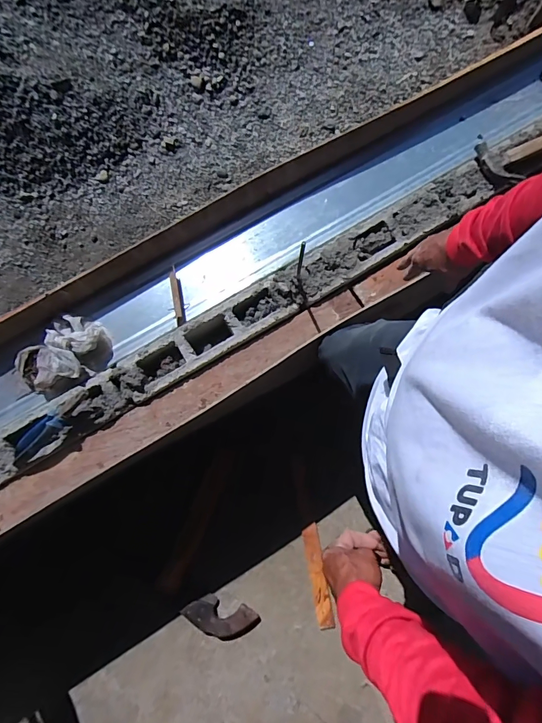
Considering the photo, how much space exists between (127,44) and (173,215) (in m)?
0.547

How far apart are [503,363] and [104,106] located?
1.261 m

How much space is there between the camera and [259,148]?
119.8 cm

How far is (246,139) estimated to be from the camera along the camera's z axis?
1198mm

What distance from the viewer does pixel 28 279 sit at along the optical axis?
104.1 centimetres

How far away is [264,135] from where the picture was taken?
120.7cm

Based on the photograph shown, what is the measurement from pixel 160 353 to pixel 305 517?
30.04 inches

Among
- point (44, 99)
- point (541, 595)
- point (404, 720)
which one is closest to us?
point (541, 595)

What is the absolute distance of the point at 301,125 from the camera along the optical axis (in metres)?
1.222

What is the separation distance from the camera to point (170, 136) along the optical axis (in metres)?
1.169

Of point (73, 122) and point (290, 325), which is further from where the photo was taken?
point (73, 122)

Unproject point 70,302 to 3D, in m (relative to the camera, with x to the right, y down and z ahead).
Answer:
(-0.411, -0.123, 0.797)

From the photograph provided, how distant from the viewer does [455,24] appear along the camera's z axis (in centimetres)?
130.0

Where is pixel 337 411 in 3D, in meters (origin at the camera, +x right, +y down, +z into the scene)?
(0.235, 0.175, 1.379)

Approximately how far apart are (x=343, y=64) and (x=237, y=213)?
81.4 centimetres

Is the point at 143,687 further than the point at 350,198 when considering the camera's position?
Yes

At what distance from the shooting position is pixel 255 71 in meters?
1.211

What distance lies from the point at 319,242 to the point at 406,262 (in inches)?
9.95

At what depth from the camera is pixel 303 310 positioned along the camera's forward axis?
830 mm

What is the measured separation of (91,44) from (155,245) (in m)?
0.807

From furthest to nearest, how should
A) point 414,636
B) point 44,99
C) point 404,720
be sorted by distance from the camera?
point 44,99
point 414,636
point 404,720

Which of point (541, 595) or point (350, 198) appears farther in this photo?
point (350, 198)

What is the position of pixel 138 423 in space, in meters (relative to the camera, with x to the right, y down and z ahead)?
(-0.265, 0.123, 0.779)
